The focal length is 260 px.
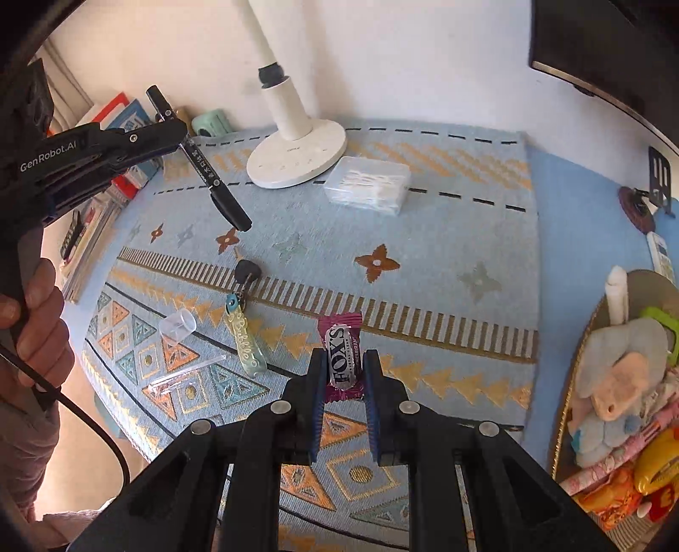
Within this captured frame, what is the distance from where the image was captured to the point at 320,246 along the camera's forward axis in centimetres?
27.7

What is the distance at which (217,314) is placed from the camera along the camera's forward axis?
10.74 inches

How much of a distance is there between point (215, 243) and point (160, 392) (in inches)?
8.30

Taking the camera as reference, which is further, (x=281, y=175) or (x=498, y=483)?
(x=281, y=175)

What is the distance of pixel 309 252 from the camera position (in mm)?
276

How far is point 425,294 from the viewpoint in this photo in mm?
229

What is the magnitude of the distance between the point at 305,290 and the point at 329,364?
0.149 meters

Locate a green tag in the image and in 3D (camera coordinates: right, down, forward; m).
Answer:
(246, 336), at (-0.093, 0.043, 0.233)

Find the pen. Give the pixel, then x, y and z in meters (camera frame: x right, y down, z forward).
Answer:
(221, 193), at (-0.086, -0.067, 0.159)

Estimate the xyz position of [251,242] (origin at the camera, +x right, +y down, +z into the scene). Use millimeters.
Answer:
(-115, -59, 303)

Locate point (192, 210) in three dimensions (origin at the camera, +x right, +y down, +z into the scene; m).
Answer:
(-0.255, -0.134, 0.371)

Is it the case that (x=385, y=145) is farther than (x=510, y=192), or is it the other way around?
(x=385, y=145)

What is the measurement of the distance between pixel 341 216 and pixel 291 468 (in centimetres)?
26.3

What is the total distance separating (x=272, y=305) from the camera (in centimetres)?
26.1

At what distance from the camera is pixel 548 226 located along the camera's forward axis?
8.83 inches

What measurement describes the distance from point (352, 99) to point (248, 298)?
33.2cm

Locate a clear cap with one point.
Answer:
(177, 325)

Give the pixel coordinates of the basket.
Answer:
[564,410]

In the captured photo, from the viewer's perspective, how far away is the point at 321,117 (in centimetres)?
37.6

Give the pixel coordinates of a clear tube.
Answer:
[187,374]

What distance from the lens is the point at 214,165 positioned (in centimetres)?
41.5

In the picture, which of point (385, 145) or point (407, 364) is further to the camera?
point (385, 145)
